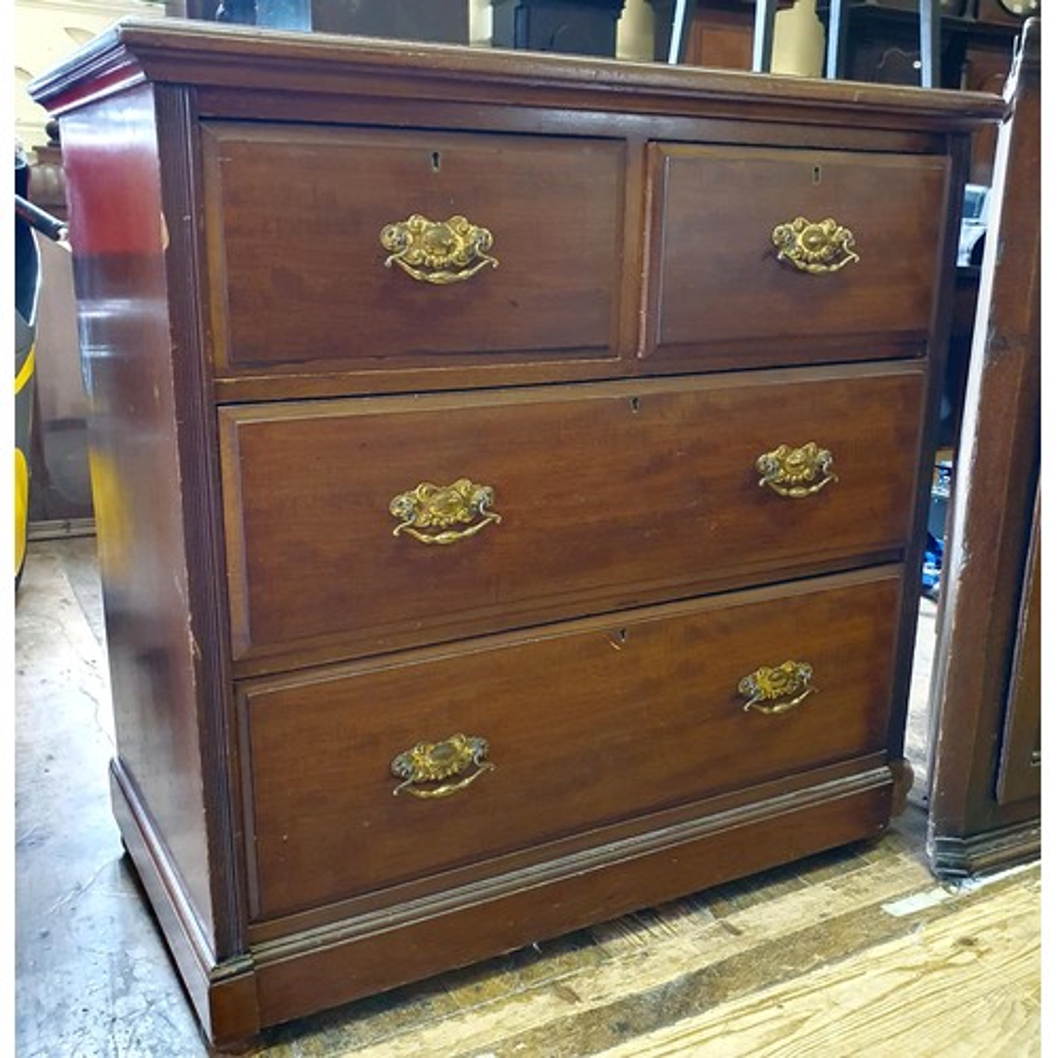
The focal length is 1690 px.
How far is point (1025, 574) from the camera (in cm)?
213.8
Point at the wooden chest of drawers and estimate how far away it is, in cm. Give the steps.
Position in the image: (489, 479)
Endpoints: (345, 995), (608, 64)
Apparent size = sqrt((608 - 345)^2 + (995 - 64)^2) = 967 px
Real size: about 109.0 cm
Distance = focal length * real size / apparent size = 1690 * 109.0 / 967 = 190.5 cm
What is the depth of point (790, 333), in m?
2.026
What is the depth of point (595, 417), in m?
1.921
